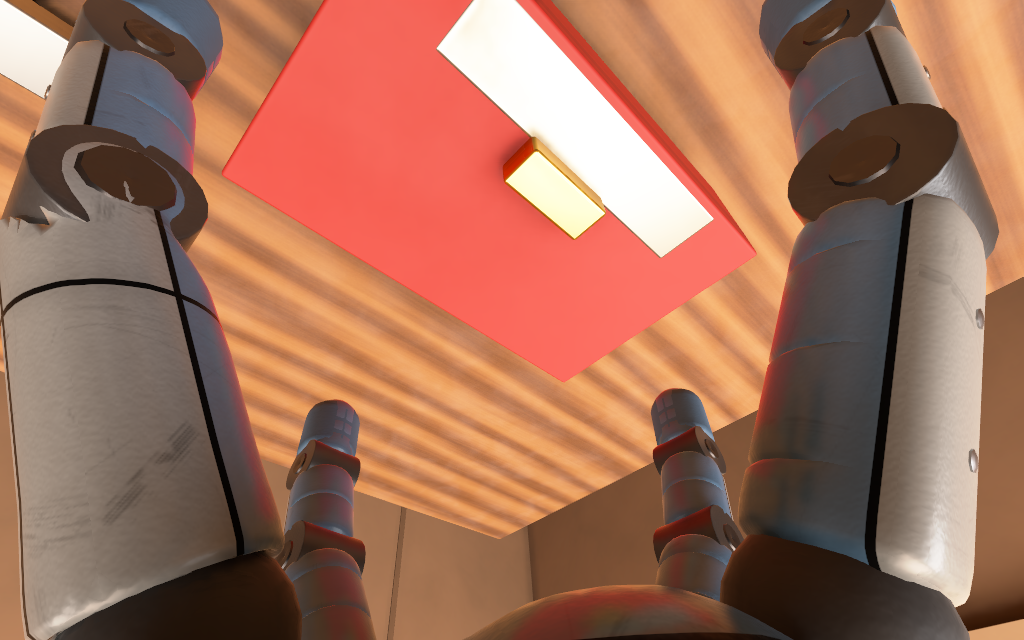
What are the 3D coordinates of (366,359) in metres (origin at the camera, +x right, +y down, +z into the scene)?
(-0.143, 0.039, 0.490)

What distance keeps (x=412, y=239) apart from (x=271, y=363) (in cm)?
30.1

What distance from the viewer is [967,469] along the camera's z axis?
44mm

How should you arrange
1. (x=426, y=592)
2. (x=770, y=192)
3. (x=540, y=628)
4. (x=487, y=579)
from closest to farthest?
(x=540, y=628)
(x=770, y=192)
(x=426, y=592)
(x=487, y=579)

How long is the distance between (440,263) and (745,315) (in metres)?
0.332

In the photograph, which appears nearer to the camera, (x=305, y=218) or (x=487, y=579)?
(x=305, y=218)

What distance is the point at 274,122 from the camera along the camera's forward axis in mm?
217

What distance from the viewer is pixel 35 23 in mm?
263

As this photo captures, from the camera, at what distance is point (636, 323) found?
31.5 cm

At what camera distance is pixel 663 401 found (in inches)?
6.82

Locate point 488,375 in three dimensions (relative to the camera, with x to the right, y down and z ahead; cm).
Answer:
(-2.4, 5.8, 51.6)

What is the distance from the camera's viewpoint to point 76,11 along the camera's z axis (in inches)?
10.98

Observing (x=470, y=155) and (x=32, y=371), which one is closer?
(x=32, y=371)

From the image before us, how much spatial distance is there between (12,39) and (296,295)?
0.223 metres

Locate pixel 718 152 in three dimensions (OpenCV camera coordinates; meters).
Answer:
(0.149, -0.121, 0.358)

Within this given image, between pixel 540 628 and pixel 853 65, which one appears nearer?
pixel 540 628

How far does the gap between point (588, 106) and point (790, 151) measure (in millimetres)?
222

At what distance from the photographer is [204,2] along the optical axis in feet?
0.301

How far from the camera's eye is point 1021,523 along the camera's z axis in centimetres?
111.8

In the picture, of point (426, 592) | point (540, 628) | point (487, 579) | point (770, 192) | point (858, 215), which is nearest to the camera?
point (540, 628)

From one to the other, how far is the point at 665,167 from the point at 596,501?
1.961 m

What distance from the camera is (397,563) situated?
5.489 ft

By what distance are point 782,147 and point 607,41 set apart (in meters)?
0.154
